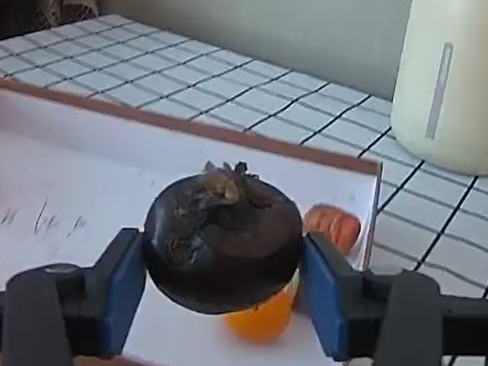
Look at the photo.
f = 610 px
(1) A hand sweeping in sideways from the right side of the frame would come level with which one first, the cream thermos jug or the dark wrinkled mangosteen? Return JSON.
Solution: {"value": "the cream thermos jug"}
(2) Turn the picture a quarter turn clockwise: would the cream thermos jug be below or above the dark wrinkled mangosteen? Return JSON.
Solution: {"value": "below"}
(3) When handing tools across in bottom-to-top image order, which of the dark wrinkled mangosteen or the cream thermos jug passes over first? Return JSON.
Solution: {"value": "the dark wrinkled mangosteen"}
